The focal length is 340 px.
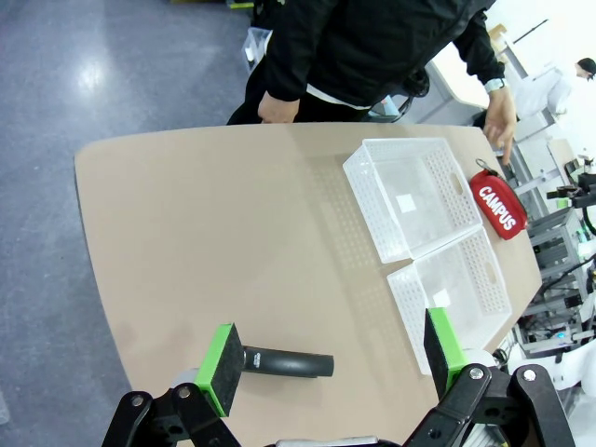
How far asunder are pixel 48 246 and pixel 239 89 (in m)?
1.232

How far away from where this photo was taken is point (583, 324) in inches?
73.89

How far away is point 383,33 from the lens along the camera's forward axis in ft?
1.784

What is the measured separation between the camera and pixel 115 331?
0.333 meters

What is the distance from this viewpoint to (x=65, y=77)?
1206 millimetres

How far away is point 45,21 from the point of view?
1.201 metres

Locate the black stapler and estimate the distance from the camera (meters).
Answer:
[284,361], 0.378 meters

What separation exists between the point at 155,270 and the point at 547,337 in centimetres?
297.6

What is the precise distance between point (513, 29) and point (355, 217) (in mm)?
3314

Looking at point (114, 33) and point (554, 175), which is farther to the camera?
point (554, 175)

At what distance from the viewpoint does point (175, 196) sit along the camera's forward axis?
1.390ft

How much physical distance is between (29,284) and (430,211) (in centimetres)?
128.5

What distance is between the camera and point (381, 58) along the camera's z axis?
23.60 inches

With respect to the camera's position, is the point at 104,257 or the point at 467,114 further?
the point at 467,114

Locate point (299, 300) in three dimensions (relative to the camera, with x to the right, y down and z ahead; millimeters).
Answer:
(2, 101, 469)

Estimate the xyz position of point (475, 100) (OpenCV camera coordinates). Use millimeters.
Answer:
(695, -503, 1134)

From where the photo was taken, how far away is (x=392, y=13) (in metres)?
0.508

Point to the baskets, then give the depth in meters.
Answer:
(369, 209), 0.568 meters

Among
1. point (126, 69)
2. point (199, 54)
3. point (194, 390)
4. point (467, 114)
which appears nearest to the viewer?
point (194, 390)
